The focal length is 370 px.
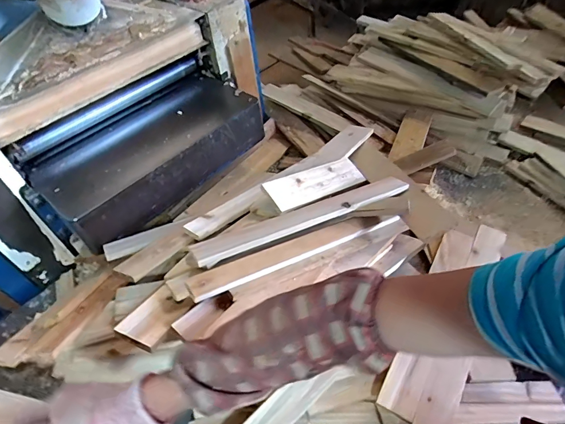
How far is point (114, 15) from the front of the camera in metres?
0.814

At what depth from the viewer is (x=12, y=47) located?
77.2cm

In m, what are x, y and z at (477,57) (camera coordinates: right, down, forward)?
(0.533, -0.425, 1.017)

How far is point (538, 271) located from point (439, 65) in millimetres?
1004

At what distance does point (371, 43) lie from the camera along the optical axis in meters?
1.279

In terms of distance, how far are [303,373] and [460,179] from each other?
0.874 meters

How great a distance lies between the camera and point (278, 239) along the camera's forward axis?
28.18 inches

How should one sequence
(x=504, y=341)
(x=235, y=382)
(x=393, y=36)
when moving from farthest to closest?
(x=393, y=36) > (x=235, y=382) > (x=504, y=341)

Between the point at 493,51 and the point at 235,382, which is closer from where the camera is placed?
the point at 235,382

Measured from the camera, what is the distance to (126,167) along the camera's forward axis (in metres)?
0.822

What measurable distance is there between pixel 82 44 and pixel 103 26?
6.2 centimetres

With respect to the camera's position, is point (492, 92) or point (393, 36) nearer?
point (492, 92)

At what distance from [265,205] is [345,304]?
463 mm

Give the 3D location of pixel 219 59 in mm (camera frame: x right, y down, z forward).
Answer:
(-170, -413, 1003)

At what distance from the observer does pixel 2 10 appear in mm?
788

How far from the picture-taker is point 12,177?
768mm

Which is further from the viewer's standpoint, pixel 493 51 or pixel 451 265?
pixel 493 51

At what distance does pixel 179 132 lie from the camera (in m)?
0.903

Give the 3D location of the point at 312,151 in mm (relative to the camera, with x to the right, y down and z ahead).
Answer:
(90, -181, 1112)

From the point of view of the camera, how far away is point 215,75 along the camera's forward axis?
3.405 feet

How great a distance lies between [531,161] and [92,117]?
1.145 metres

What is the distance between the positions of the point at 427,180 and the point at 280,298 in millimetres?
642

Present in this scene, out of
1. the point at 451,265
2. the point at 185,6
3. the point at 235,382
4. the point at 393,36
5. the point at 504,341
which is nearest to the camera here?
the point at 504,341
